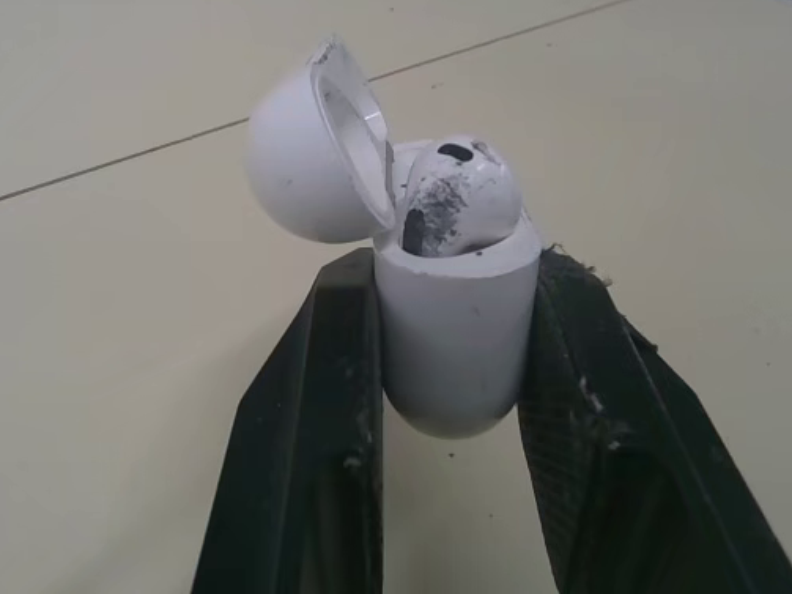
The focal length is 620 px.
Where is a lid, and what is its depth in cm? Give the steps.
Location: (318, 148)
Opposite edges: (285, 80), (356, 240)
Size in pixels = √((356 − 285)² + (240 − 80)²) = 175 px
Actual size ≈ 2.0 cm
Distance = focal length × actual size ÷ size in pixels = 620 × 2.0 ÷ 175 = 7.1 cm
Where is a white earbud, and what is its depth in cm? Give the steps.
Location: (462, 196)
Opposite edges: (405, 196), (520, 196)
Size in pixels = 520 − 405 = 115 px
Actual size ≈ 1.4 cm
Distance = focal length × actual size ÷ size in pixels = 620 × 1.4 ÷ 115 = 7.5 cm
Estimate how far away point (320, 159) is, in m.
0.066
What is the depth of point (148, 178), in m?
0.224
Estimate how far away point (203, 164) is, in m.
0.234
